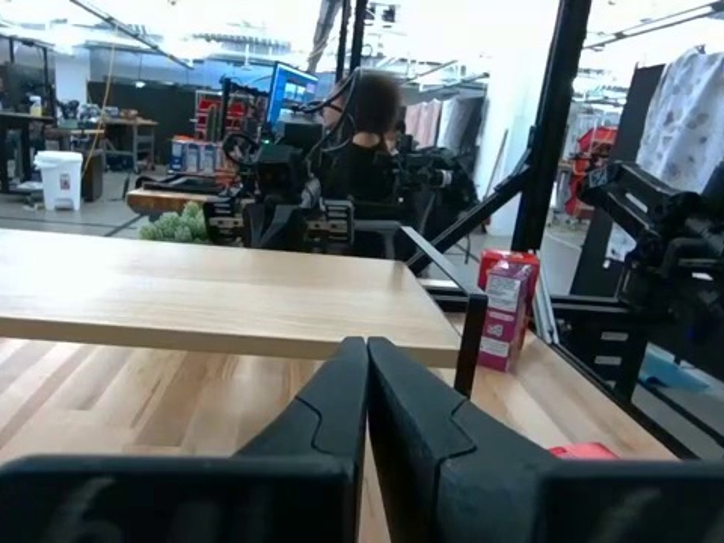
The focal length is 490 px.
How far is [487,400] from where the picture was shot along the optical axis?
1.771 feet

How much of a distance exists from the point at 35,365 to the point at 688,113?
327.5 centimetres

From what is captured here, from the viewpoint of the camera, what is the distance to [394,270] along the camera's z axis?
43.9 cm

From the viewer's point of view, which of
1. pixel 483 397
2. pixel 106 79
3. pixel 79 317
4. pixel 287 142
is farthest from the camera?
pixel 106 79

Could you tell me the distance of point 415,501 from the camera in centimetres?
6.9

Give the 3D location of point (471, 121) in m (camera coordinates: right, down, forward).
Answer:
(1.011, -1.404, 4.658)

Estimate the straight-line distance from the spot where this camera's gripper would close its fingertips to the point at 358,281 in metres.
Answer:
0.285

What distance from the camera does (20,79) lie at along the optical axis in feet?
13.450

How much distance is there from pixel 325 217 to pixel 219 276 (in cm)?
23.0

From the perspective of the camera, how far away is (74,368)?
0.486 m

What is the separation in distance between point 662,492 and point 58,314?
0.960ft

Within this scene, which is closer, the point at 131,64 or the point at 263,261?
the point at 263,261

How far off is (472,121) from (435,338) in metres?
4.699

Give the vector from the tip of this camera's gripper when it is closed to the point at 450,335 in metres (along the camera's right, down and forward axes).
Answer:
(0.051, 0.019, 0.191)

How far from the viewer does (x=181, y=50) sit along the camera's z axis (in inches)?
168.51

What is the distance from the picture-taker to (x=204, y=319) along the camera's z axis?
0.281m

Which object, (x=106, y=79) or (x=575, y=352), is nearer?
(x=575, y=352)

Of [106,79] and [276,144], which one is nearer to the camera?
[276,144]

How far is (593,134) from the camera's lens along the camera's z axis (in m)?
4.294

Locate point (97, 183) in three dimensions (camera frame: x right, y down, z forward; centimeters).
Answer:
(-262.2, -87.5, 463.8)

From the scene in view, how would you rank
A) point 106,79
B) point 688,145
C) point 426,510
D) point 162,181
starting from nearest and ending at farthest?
1. point 426,510
2. point 162,181
3. point 688,145
4. point 106,79

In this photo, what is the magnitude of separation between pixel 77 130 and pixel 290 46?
2.108 meters

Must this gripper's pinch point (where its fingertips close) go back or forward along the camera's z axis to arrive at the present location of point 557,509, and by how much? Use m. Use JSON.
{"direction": "back", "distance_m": 0.073}

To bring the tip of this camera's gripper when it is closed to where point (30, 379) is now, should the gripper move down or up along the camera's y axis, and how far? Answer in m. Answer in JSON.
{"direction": "down", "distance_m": 0.087}

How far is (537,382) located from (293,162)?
15.32 inches

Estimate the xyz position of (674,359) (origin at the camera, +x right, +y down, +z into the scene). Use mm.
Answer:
(1711, 485, 2788)

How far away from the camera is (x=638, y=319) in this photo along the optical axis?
2.766 ft
